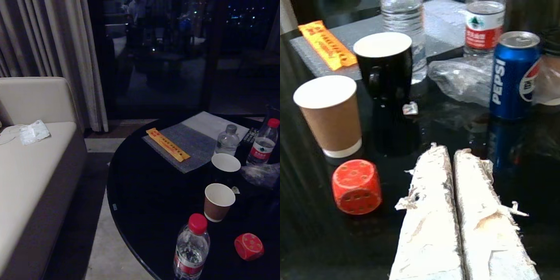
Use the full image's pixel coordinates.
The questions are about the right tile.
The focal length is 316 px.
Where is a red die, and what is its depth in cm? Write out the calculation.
Location: (357, 186)
Edge pixels: (353, 159), (359, 215)
Size in pixels = √((359 − 353)² + (215 − 159)²) = 56 px
Real size ≈ 6.7 cm
Depth = focal length × real size / size in pixels = 316 × 6.7 / 56 = 37.8 cm
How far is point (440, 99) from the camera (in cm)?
55.4
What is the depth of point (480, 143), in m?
0.462
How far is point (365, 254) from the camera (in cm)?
34.2
